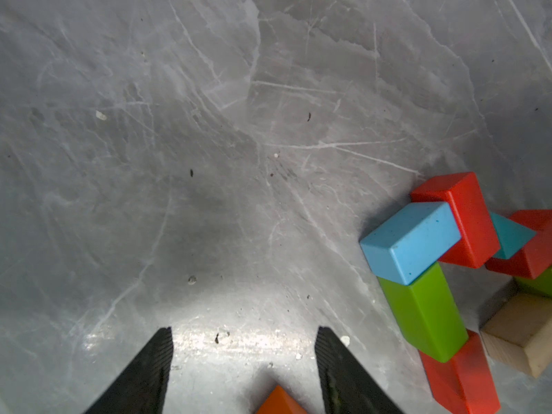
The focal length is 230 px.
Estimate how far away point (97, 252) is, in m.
0.13
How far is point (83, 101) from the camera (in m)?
0.13
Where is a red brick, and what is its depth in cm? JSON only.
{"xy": [456, 188], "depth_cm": 16.1}
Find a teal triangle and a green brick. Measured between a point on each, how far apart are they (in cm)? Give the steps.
Teal triangle: pixel (515, 235), depth ≈ 17.6 cm
Green brick: pixel (423, 308), depth ≈ 15.4 cm
Gap across the image ≈ 9.7 cm
Depth gap = 17.6 - 15.4 = 2.2 cm
Distance = √(gap across the image² + depth gap²) = √(9.7² + 2.2²) = 9.9 cm
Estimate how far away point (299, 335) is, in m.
0.16
